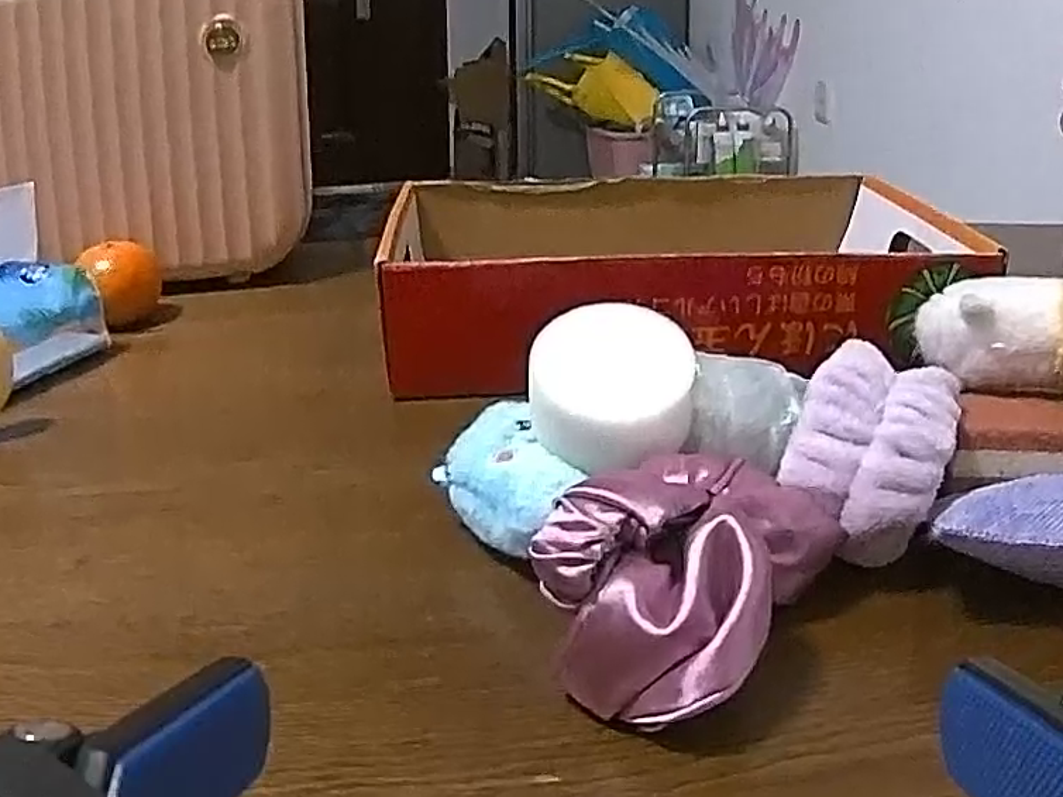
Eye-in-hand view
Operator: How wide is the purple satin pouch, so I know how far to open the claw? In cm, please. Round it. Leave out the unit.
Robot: 7
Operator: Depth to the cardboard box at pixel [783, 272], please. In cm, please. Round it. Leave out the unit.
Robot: 52
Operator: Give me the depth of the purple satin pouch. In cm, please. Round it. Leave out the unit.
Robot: 30
